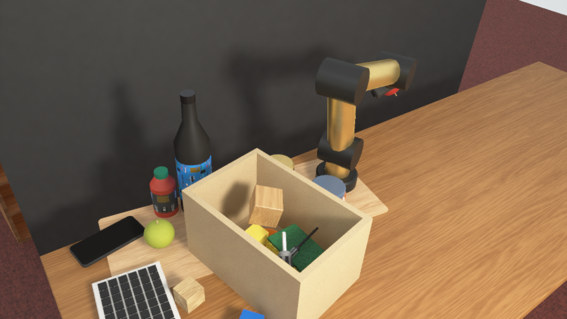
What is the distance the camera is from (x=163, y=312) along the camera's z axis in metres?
0.817

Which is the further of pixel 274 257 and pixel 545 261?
pixel 545 261

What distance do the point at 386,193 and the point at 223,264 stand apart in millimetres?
477

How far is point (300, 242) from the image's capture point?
2.846 ft

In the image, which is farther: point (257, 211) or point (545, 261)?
point (545, 261)

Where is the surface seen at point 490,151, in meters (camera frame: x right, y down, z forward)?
(0.602, -0.023, 1.308)

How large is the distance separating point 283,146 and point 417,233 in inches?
29.38

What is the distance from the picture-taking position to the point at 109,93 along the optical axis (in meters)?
1.165

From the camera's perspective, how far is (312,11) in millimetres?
1416

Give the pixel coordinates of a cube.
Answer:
[188,294]

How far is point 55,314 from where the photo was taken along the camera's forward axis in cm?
155.2

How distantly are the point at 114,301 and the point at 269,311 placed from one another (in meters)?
0.287

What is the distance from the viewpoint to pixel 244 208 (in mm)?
1021

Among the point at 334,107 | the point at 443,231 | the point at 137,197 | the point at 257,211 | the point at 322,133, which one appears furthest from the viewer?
the point at 322,133

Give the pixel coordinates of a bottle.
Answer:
[191,145]

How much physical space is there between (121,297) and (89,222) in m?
0.578

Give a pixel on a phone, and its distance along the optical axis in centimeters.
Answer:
(107, 241), 95.5 centimeters

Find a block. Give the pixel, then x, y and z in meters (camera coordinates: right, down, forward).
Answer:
[266, 206], at (-0.033, 0.088, 0.845)

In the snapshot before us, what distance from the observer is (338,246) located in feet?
2.493

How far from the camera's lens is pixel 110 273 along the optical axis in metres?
0.902

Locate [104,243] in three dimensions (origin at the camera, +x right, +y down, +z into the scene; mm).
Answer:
(-377, 177, 951)
